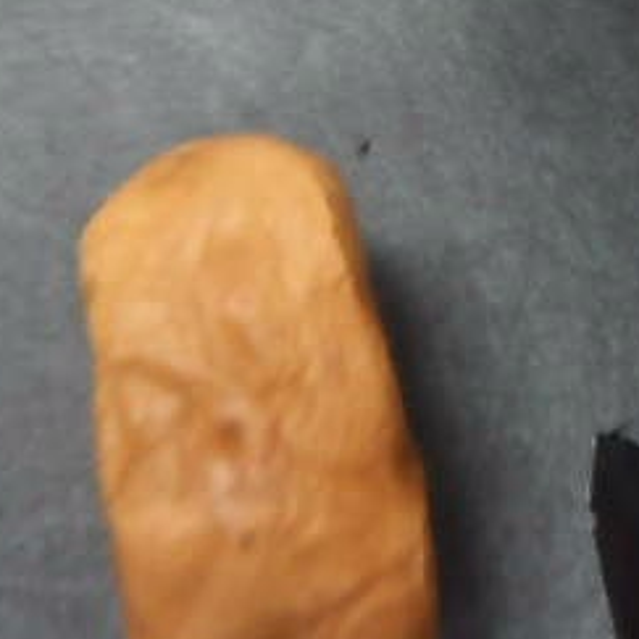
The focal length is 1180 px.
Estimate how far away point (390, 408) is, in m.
0.175
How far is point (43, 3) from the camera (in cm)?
25.7
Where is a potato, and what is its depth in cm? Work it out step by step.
Position in the image: (259, 461)
Edges: (97, 465), (400, 411)
Span in the image = sqrt((400 - 97)^2 + (465 - 411)^2) = 308 px
Physical span ≈ 4.6 cm
Distance from the camera = focal length * physical span / span in the image = 1180 * 4.6 / 308 = 17.6 cm
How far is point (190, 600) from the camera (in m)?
0.165
